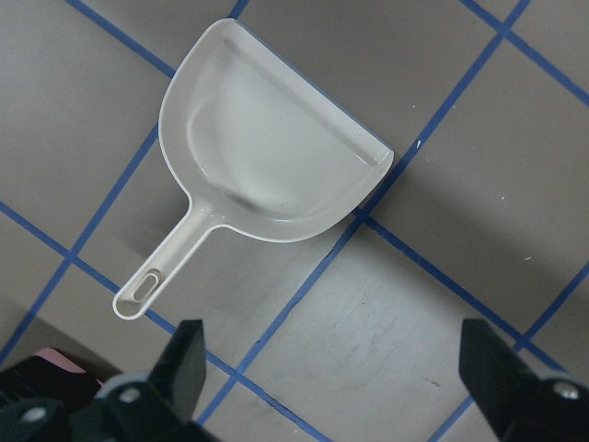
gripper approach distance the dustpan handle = 9.3 inches.
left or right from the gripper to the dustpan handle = Left.
